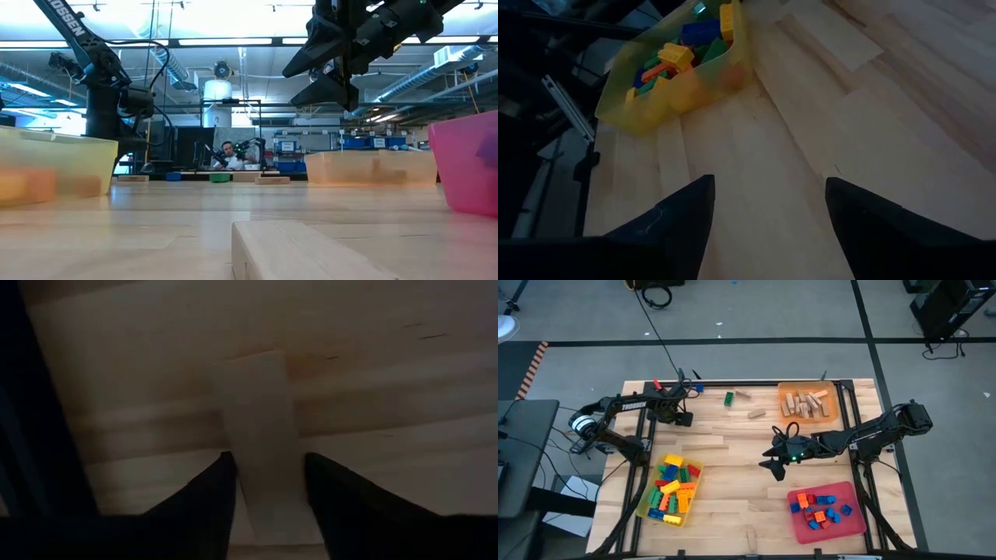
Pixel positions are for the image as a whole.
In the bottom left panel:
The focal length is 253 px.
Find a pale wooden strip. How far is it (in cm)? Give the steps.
Location: (260, 448)
Edge pixels: (235, 458), (299, 445)
Apparent size = √((299 - 235)² + (458 - 445)²) = 65 px
Physical size ≈ 2.5 cm
Depth = focal length × physical size / apparent size = 253 × 2.5 / 65 = 9.7 cm
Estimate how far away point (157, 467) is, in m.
0.109
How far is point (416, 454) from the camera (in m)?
0.098
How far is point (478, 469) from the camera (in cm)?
9.8
